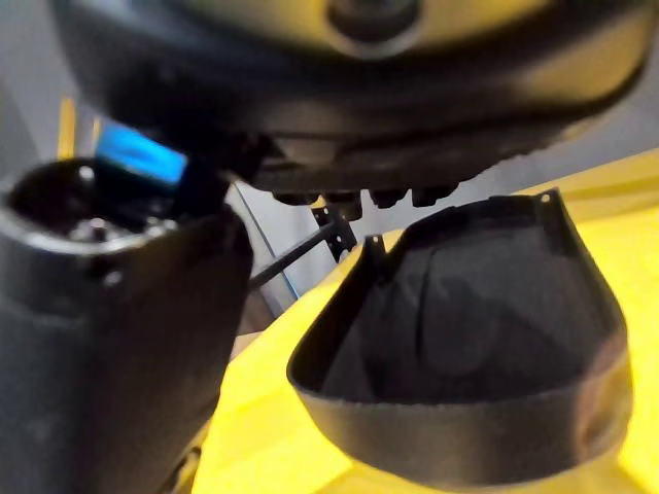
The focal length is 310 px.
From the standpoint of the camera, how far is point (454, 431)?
8.9 centimetres

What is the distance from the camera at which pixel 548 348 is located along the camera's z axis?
0.148 m

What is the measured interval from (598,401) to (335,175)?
0.329 feet

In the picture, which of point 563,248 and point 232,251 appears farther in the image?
point 563,248

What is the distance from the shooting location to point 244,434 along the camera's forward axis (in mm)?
200

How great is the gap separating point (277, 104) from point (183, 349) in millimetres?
45

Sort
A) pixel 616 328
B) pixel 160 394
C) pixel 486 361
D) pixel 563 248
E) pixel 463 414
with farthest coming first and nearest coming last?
pixel 563 248
pixel 486 361
pixel 616 328
pixel 463 414
pixel 160 394

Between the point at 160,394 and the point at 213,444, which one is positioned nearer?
the point at 160,394

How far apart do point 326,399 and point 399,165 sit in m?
0.090

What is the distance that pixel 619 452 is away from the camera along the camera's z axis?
0.320 ft

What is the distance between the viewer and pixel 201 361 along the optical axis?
0.201 feet

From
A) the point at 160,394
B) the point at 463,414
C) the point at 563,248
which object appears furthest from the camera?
the point at 563,248

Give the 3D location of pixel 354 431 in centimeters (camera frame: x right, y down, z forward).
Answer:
(0.7, 6.3, 10.9)

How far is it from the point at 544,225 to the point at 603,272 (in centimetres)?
5.5

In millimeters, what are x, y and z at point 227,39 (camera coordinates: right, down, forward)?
(-15, -29, 43)

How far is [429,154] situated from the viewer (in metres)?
0.064

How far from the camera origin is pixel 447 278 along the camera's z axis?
23.9 cm

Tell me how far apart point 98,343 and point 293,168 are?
0.044 meters

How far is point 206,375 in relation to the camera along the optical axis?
0.065m

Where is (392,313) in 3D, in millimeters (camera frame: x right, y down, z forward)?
(40, 43, 219)

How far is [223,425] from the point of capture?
0.218 m

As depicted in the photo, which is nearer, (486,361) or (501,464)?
(501,464)

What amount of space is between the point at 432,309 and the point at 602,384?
0.406 ft
